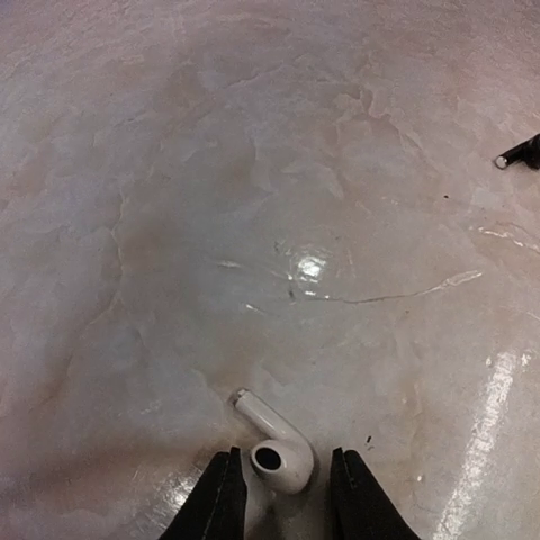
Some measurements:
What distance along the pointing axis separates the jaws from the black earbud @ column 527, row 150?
10.1 cm forward.
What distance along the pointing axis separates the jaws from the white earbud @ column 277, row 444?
0.5 cm forward.
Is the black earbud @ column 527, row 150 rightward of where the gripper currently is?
yes
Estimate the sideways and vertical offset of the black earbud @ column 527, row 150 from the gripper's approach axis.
11.4 cm right, 6.9 cm up.
